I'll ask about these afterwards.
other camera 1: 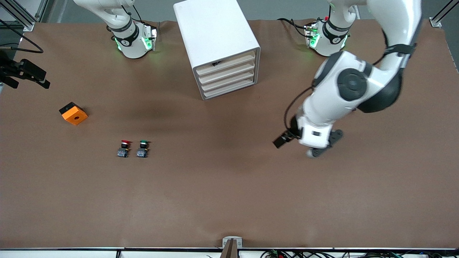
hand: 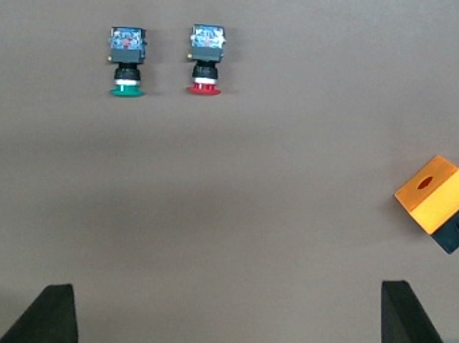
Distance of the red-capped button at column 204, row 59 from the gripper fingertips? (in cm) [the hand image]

44.2

